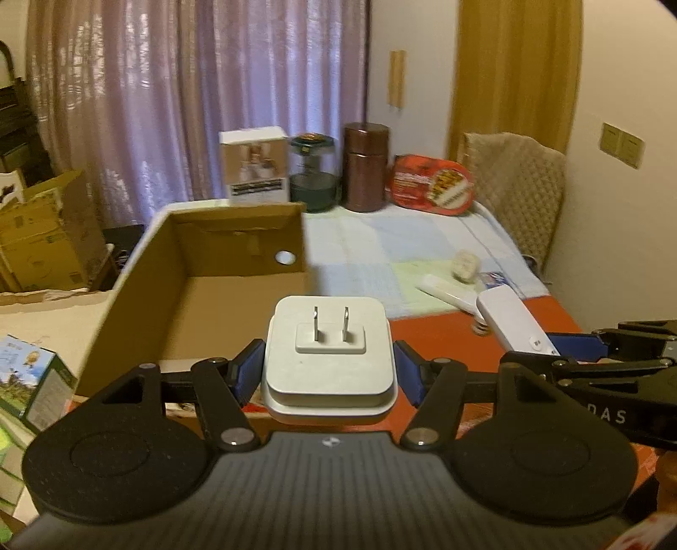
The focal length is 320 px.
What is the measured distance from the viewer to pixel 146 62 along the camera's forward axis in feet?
3.492

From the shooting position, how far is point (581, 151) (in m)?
0.736

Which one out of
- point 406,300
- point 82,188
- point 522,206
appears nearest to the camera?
point 406,300

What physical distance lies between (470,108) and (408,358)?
81.2cm

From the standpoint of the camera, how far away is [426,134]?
2.824 ft

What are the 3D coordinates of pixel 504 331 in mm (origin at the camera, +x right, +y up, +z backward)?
(115, -41, -183)

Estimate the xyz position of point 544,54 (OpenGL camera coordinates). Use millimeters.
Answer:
(627, 629, -601)

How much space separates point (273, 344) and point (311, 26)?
1495 mm

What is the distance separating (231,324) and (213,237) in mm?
138

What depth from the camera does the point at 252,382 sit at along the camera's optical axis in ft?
0.359

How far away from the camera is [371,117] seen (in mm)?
1345

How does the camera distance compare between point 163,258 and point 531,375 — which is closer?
point 531,375

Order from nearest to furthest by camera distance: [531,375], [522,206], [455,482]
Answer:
[455,482], [531,375], [522,206]

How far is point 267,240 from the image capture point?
1.564 ft

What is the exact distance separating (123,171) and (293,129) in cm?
93.2

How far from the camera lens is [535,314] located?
44.4 cm

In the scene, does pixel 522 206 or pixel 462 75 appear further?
pixel 522 206

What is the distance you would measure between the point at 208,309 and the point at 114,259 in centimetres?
117.3

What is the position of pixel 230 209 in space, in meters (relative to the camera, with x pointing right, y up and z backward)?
(-0.146, 0.087, -0.439)

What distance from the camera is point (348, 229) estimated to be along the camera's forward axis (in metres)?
0.645

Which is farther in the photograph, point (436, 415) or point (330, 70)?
point (330, 70)

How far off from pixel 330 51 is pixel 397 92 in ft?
1.692

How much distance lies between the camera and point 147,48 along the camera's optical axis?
40.24 inches
